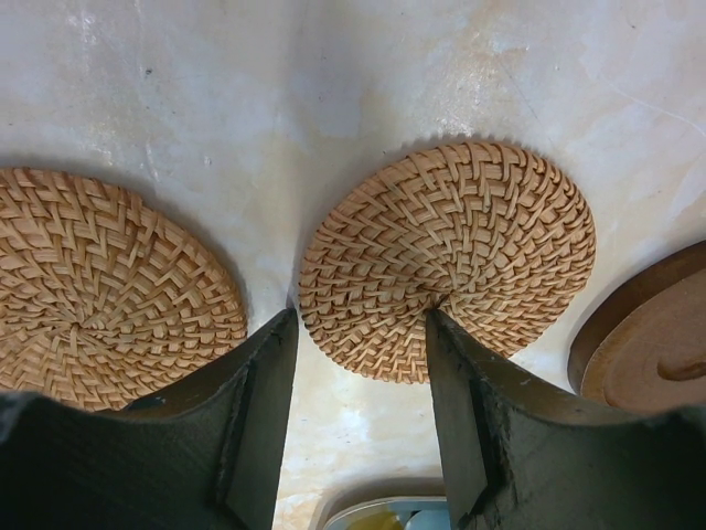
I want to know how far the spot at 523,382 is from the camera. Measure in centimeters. 8.5cm
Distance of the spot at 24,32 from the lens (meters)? 0.094m
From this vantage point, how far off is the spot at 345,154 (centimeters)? 11.9cm
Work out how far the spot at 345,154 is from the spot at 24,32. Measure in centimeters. 7.7cm
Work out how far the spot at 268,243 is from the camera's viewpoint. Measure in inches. 5.3in
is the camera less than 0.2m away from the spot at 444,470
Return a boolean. true
